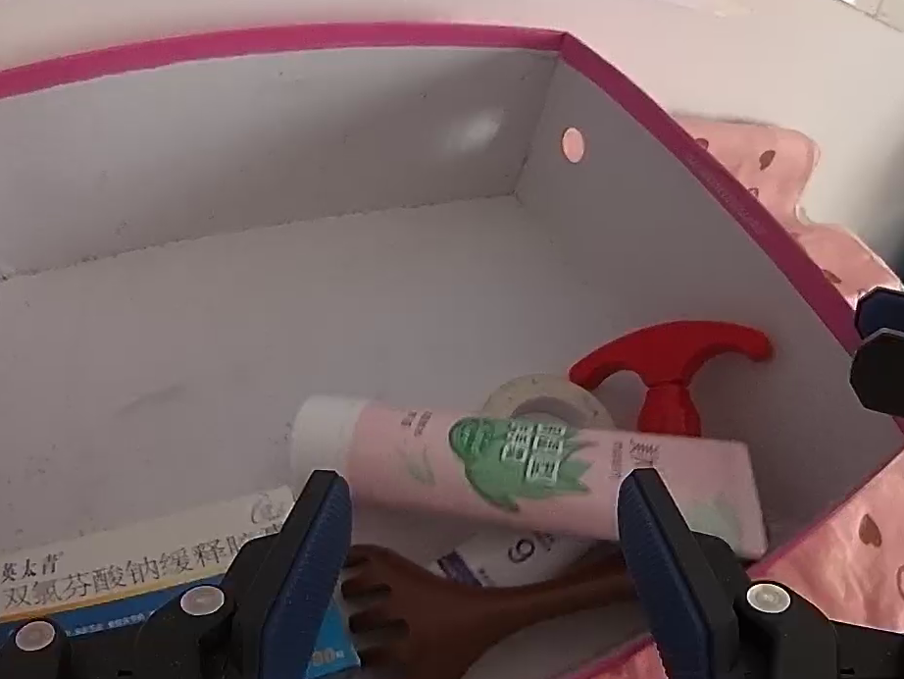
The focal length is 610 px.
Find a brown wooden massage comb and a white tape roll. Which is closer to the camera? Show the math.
Brown wooden massage comb: pixel (426, 626), depth ≈ 16.2 cm
White tape roll: pixel (541, 391), depth ≈ 24.4 cm
Compare the depths: 16.2 < 24.4
Closer to the camera: brown wooden massage comb
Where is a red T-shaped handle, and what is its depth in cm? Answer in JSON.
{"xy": [667, 356], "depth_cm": 22.7}
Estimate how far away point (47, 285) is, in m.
0.224
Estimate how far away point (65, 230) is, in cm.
22.2
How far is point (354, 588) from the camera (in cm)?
16.5
